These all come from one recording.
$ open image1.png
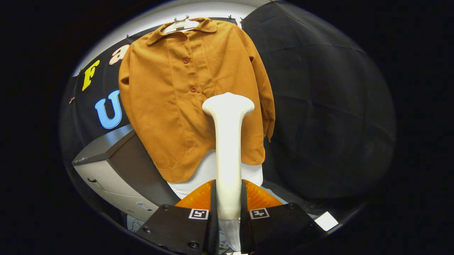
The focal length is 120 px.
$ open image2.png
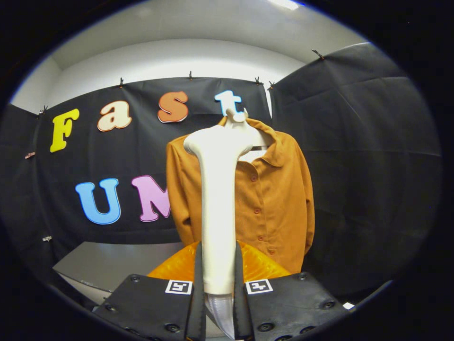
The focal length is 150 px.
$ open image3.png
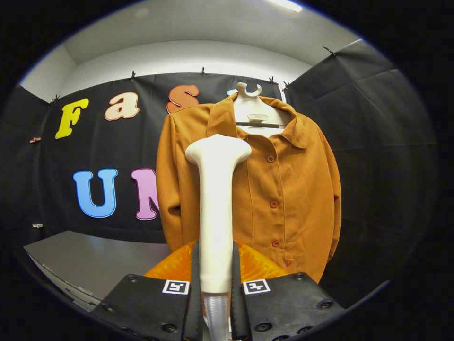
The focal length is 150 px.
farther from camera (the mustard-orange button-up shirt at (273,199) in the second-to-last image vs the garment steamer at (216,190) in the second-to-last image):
the mustard-orange button-up shirt
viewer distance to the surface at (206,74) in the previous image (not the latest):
39.2 inches
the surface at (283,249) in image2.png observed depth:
16.3 inches
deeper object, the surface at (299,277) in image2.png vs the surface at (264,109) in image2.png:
the surface at (264,109) in image2.png
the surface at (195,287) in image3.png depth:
2.5 inches
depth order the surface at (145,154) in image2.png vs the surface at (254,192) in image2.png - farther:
the surface at (145,154) in image2.png
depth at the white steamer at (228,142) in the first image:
5.7 inches
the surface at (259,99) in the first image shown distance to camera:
13.4 inches
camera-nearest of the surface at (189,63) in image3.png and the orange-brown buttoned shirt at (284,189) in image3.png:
the orange-brown buttoned shirt at (284,189) in image3.png
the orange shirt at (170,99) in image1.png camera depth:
10.5 inches
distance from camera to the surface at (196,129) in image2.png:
37.3 inches
